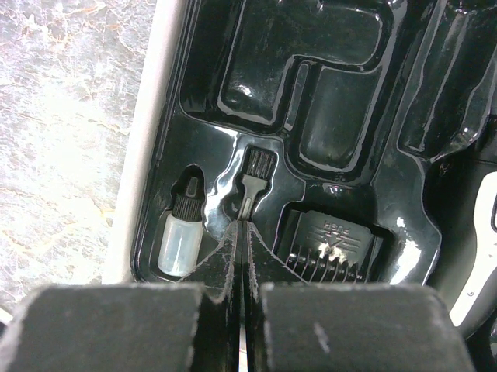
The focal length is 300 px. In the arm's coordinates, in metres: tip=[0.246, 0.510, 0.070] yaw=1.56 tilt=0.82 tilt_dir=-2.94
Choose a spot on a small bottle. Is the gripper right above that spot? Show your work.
Small bottle: at (183, 230)
Where the gripper would land: (261, 212)
Gap right in the picture ≈ -0.032 m
Gap up in the picture ≈ -0.002 m
Picture right, in the arm's axes = (cos(yaw), sin(yaw)) = (cos(1.56), sin(1.56)) = (0.011, 1.000)
Picture up, in the arm's axes = (-sin(yaw), cos(yaw)) = (-1.000, 0.011)
Move = gap right · picture right + gap up · picture up = -0.032 · (0.011, 1.000) + (-0.002) · (-1.000, 0.011) = (0.002, -0.032) m
New position = tip + move = (0.246, 0.510) + (0.002, -0.032) = (0.248, 0.478) m
Distance to move = √(0.002² + (-0.032)²) = 0.032 m
Lined up (within 0.02 m)? 0.032 ≥ 0.02, so no
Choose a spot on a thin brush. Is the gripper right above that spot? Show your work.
Thin brush: at (256, 177)
Where the gripper would land: (261, 212)
Gap right in the picture ≈ 0.007 m
Gap up in the picture ≈ 0.025 m
Picture right, in the arm's axes = (cos(yaw), sin(yaw)) = (cos(1.56), sin(1.56)) = (0.011, 1.000)
Picture up, in the arm's axes = (-sin(yaw), cos(yaw)) = (-1.000, 0.011)
Move = gap right · picture right + gap up · picture up = 0.007 · (0.011, 1.000) + 0.025 · (-1.000, 0.011) = (-0.025, 0.007) m
New position = tip + move = (0.246, 0.510) + (-0.025, 0.007) = (0.221, 0.517) m
Distance to move = √((-0.025)² + 0.007²) = 0.026 m
Lined up (within 0.02 m)? 0.026 ≥ 0.02, so no
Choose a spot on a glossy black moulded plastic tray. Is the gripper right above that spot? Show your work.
Glossy black moulded plastic tray: at (363, 92)
Where the gripper would land: (261, 212)
Gap right in the picture ≈ 0.059 m
Gap up in the picture ≈ 0.071 m
Picture right, in the arm's axes = (cos(yaw), sin(yaw)) = (cos(1.56), sin(1.56)) = (0.011, 1.000)
Picture up, in the arm's axes = (-sin(yaw), cos(yaw)) = (-1.000, 0.011)
Move = gap right · picture right + gap up · picture up = 0.059 · (0.011, 1.000) + 0.071 · (-1.000, 0.011) = (-0.070, 0.060) m
New position = tip + move = (0.246, 0.510) + (-0.070, 0.060) = (0.176, 0.570) m
Distance to move = √((-0.070)² + 0.060²) = 0.092 m
Lined up (within 0.02 m)? 0.092 ≥ 0.02, so no
